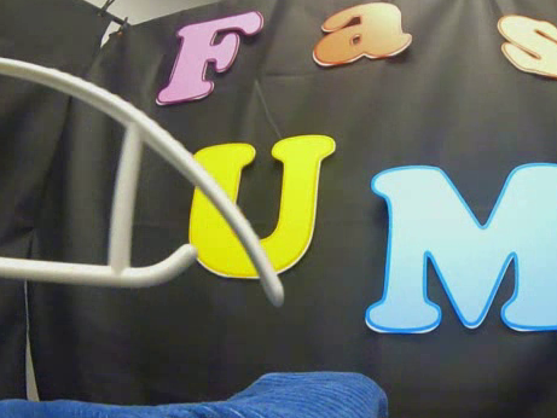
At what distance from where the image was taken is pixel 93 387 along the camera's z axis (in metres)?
0.638

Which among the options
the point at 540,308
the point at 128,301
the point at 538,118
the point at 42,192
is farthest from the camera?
the point at 42,192

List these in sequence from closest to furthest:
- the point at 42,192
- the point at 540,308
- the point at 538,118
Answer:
the point at 540,308 < the point at 538,118 < the point at 42,192

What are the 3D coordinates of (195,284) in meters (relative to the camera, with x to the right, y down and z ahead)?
(-0.148, 0.144, 0.654)

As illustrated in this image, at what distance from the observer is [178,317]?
63.8 cm

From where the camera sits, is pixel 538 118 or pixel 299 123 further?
pixel 299 123

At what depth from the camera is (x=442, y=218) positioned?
54.0 centimetres

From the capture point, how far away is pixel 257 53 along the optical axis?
86.7 cm

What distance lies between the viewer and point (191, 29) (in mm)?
1002

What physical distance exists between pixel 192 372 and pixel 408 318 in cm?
37.0

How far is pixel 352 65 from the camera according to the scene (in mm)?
750

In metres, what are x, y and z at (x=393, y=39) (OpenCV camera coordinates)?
(0.224, -0.422, 0.740)

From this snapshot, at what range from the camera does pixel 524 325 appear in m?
0.434

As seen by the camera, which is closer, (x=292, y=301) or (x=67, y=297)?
(x=292, y=301)

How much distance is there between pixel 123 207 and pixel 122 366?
645 mm

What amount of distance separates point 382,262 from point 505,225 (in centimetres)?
19.8

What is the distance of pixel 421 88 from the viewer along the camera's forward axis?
0.663 m

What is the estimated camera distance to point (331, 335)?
537 mm

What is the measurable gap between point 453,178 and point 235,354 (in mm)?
472

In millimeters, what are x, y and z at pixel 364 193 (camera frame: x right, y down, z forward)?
(138, -29, 618)

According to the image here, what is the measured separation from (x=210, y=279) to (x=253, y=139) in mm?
317

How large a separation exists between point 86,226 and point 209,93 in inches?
17.34

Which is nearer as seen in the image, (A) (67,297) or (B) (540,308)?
(B) (540,308)
